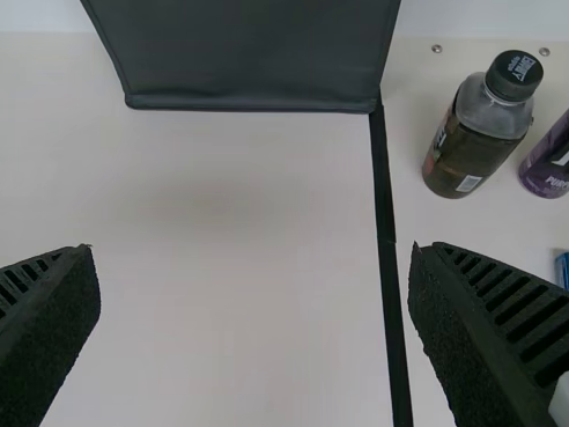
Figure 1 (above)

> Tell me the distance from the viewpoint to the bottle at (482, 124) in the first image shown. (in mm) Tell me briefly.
Maybe 387 millimetres.
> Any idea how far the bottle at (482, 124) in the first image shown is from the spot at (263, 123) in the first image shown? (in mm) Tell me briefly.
Looks like 248 millimetres.
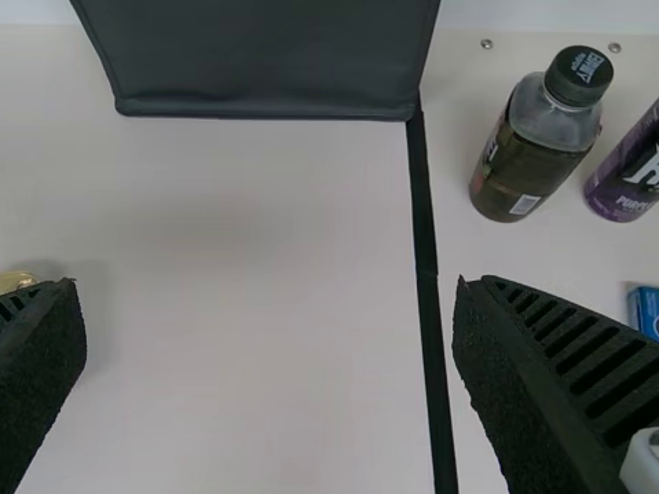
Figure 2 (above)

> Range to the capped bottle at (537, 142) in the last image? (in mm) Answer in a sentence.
The capped bottle at (537, 142) in the last image sits about 397 millimetres away.
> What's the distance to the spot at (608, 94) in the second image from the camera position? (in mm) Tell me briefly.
Looks like 575 millimetres.
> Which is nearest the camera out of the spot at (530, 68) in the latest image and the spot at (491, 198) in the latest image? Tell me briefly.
The spot at (491, 198) in the latest image, I think.
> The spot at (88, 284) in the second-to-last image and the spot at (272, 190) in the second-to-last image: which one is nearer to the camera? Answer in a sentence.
The spot at (88, 284) in the second-to-last image is closer to the camera.
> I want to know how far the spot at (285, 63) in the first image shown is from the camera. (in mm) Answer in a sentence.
Its depth is about 485 millimetres.
